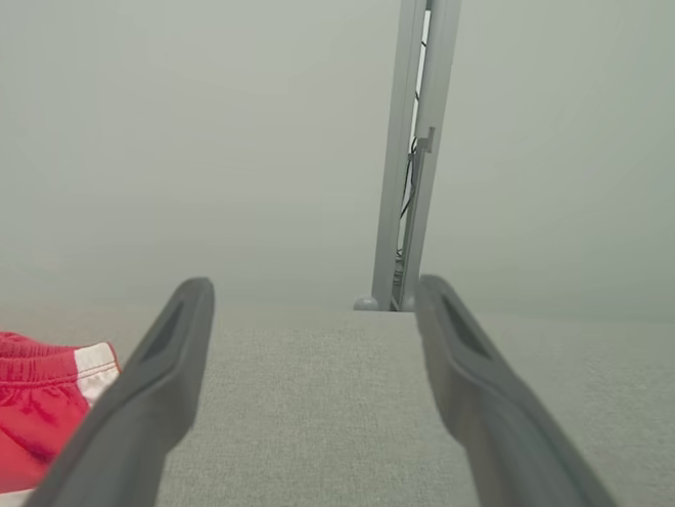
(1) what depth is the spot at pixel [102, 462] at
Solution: The distance between the lens and the spot at pixel [102, 462] is 6.0 cm.
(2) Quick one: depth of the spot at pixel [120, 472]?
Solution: The camera sees the spot at pixel [120, 472] at a depth of 6.0 cm.
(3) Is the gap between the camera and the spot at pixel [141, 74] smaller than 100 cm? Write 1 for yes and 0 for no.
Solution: 1
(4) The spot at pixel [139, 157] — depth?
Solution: Seen from the camera, the spot at pixel [139, 157] lies at a depth of 67.3 cm.
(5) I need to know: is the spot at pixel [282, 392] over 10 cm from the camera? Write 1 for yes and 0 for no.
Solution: 1
